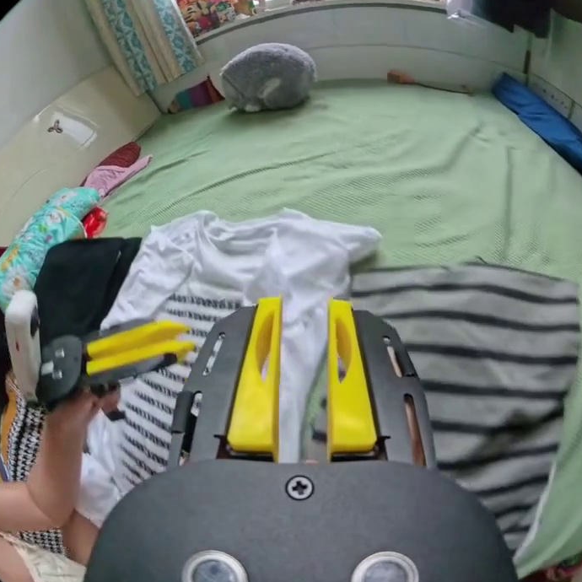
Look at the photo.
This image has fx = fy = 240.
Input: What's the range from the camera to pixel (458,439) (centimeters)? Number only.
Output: 15.3
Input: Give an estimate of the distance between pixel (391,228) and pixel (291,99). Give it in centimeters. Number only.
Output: 86.1
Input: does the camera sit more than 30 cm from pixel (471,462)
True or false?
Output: false
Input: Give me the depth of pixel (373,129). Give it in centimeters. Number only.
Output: 59.5
